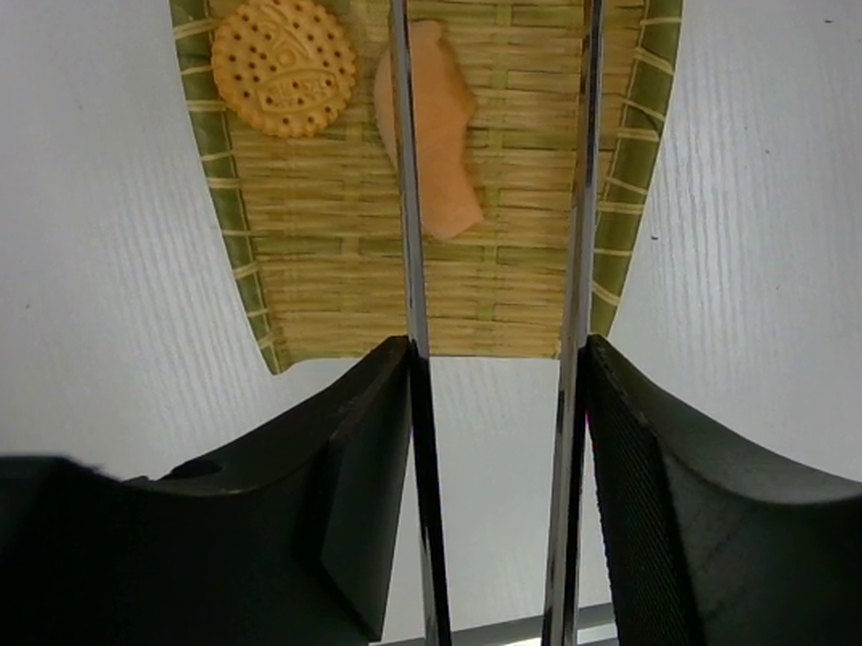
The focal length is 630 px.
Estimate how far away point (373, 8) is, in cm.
22.8
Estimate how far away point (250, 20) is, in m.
0.205
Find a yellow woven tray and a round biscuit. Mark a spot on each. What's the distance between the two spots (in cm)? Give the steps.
Yellow woven tray: pixel (309, 206), depth ≈ 23.1 cm
Round biscuit: pixel (283, 61), depth ≈ 21.2 cm
Gap across the image ≈ 4.7 cm
Depth gap = 23.1 - 21.2 = 1.9 cm
Distance = sqrt(gap across the image^2 + depth gap^2) = sqrt(4.7^2 + 1.9^2) = 5.1 cm
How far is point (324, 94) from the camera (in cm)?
22.0
